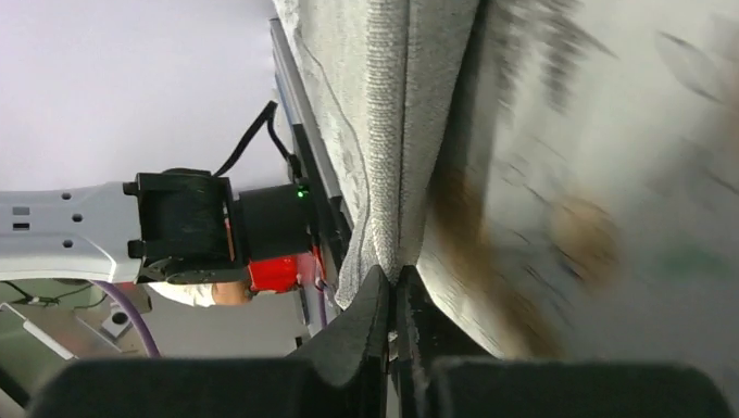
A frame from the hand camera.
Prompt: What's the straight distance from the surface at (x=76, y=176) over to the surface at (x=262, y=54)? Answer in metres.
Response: Looks like 0.305 metres.

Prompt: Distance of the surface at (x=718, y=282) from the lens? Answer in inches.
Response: It's about 2.4 inches away.

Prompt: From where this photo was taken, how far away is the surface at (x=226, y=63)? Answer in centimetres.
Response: Somewhere near 62.4 centimetres.

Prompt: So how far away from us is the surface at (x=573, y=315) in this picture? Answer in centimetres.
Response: The surface at (x=573, y=315) sits about 9.3 centimetres away.

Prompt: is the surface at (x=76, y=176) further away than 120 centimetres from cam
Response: nope

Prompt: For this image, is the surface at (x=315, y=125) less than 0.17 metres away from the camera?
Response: nope

